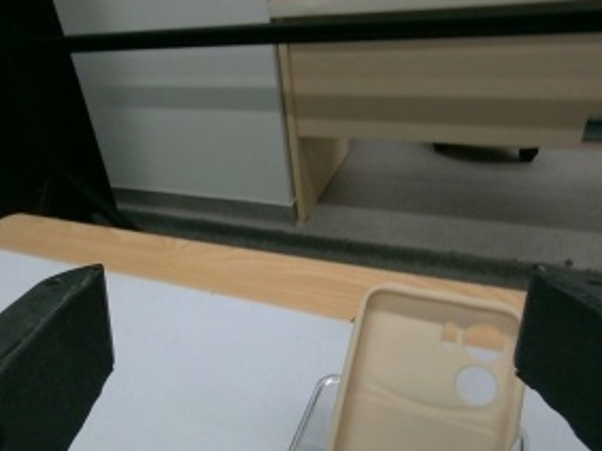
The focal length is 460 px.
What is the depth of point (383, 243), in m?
1.499
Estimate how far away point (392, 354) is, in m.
0.234
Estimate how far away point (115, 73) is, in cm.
158.7
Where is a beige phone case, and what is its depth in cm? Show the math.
Location: (430, 392)
Edge pixels: (338, 392), (517, 428)
Size in pixels = sqrt((517 - 338)^2 + (428 - 392)^2) = 183 px
Actual size ≈ 8.1 cm
Depth = focal length * actual size / size in pixels = 460 * 8.1 / 183 = 20.4 cm
